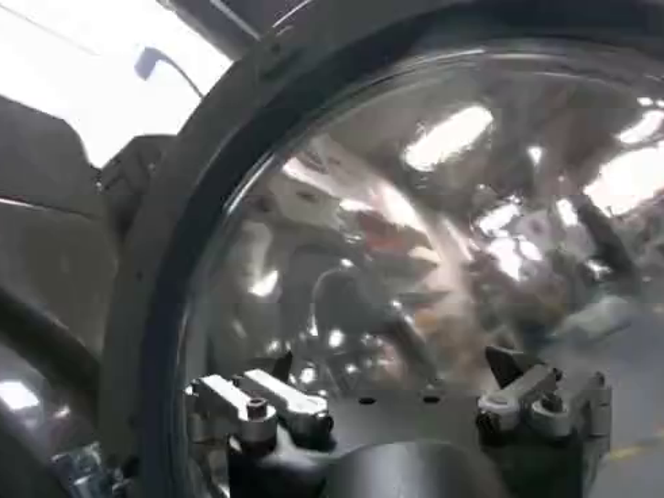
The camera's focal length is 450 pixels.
- How far away from the viewer does the point at x=103, y=237 sit? Report lengths in centimeters. Number only.
= 49.7
- Depth of the point at x=95, y=234 from the viewer? Report lengths in centimeters. Number only.
= 49.1
- What depth does the camera see the point at x=80, y=232 at? Report lengths in centimeters. Number only.
= 47.7
- Tell me the distance between the camera and the point at x=79, y=267. Report lengths in centimeters. Number only.
= 45.0
- Please report the distance between the lens and the point at x=29, y=133. Report lengths in centimeters. Number only.
= 48.9
- distance from camera to the point at x=38, y=123? Report lengths in centimeters. Number only.
= 50.7
